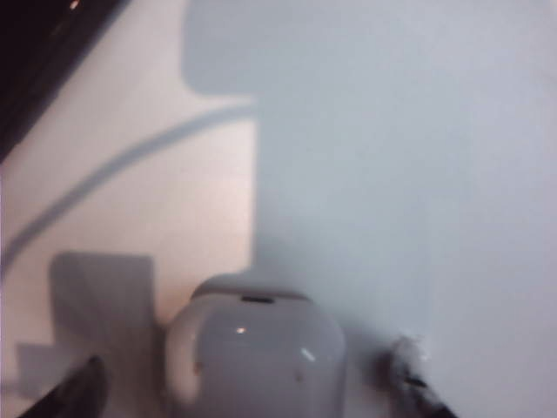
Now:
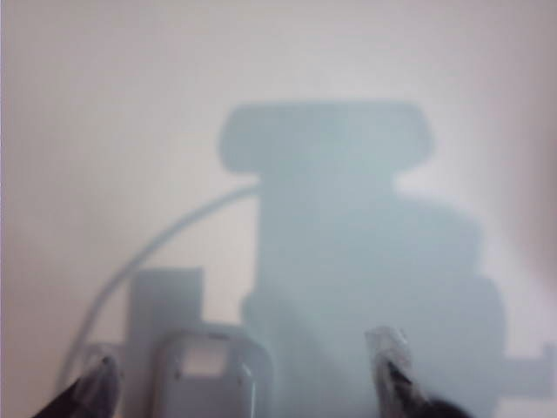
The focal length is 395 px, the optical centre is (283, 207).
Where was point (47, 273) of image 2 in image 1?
out of view
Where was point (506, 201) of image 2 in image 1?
out of view
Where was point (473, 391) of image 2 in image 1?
out of view
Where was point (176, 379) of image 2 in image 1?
moved
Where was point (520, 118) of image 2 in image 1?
out of view
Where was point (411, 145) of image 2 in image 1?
out of view
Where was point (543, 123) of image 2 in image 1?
out of view
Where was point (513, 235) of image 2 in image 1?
out of view
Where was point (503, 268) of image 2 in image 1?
out of view
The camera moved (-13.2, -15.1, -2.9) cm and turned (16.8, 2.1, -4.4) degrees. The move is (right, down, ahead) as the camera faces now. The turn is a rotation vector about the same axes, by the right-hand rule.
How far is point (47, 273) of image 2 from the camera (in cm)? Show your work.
Same point in image 1: out of view, so can't triangulate
Estimated depth ≈ 16.4 cm
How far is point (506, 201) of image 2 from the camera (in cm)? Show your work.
Same point in image 1: out of view, so can't triangulate
Estimated depth ≈ 15.0 cm
